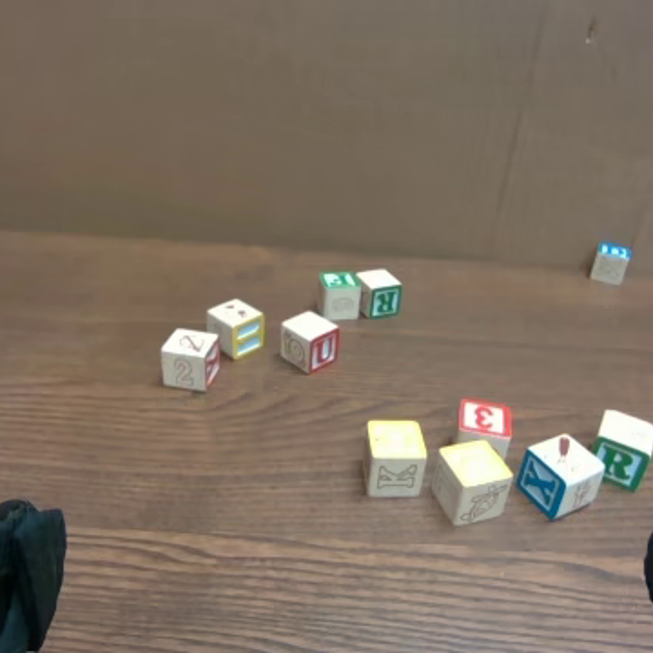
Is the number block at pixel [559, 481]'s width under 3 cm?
No.
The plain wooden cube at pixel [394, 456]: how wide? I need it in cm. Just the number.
3.3
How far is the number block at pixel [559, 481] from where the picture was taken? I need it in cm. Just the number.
31.1
